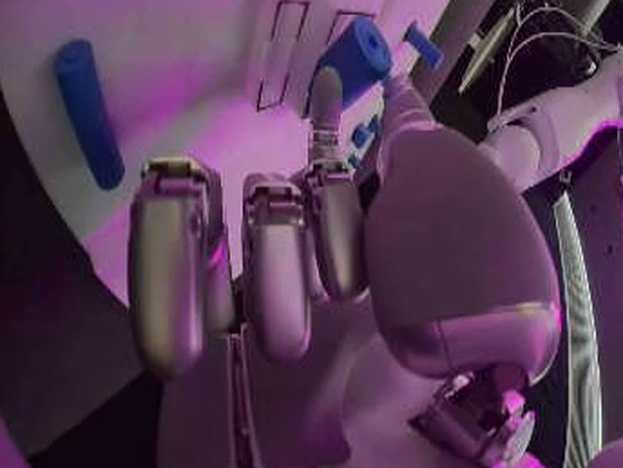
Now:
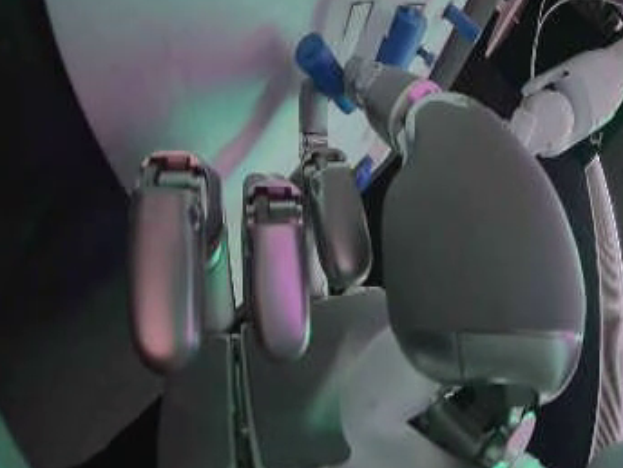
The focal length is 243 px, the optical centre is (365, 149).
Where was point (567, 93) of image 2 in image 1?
[534, 129]
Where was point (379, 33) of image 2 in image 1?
[318, 41]
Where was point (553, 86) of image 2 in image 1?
[519, 122]
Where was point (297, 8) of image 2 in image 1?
[221, 2]
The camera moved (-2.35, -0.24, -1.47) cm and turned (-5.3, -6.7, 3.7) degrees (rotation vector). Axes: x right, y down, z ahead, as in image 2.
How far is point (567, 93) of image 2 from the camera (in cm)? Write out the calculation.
Match in image 1: (534, 129)
Lens distortion: too large to triangulate
Depth ~ 31.9 cm
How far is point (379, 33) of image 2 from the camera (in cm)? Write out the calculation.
Match in image 1: (318, 41)
Lens distortion: too large to triangulate
Depth ~ 14.4 cm
